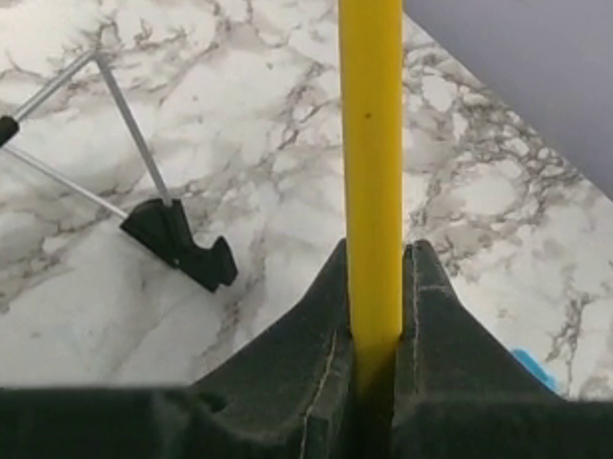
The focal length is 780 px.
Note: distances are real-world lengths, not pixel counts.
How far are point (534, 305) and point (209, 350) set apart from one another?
28.3 centimetres

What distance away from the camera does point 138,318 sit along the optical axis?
0.476m

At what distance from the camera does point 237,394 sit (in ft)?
0.260

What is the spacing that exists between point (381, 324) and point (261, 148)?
1.686 ft

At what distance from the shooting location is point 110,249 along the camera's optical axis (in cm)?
49.5

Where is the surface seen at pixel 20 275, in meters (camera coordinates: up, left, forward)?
(-0.024, 0.156, 0.462)

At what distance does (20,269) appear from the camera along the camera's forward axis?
0.464m

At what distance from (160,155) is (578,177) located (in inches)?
17.18

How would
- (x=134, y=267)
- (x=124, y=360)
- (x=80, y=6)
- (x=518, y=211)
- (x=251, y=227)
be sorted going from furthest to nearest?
1. (x=518, y=211)
2. (x=80, y=6)
3. (x=251, y=227)
4. (x=134, y=267)
5. (x=124, y=360)

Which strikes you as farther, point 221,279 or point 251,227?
point 251,227

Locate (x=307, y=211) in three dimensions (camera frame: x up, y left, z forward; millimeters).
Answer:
(14, -2, 585)

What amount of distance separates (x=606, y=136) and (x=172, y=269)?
1.690 feet

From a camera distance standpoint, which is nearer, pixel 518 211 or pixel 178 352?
pixel 178 352

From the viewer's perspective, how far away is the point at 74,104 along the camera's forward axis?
1.803ft

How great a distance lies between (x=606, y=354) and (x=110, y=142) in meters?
0.423

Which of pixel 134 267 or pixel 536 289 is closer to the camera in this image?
pixel 134 267

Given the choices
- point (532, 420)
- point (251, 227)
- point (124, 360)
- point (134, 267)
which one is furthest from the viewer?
point (251, 227)

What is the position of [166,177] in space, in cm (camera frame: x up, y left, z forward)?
(3.6, 9.3, 54.5)

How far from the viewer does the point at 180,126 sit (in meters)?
0.580

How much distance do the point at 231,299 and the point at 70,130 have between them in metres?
0.156

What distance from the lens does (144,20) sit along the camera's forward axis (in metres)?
0.630

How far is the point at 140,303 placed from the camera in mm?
482

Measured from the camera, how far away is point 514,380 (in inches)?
3.18
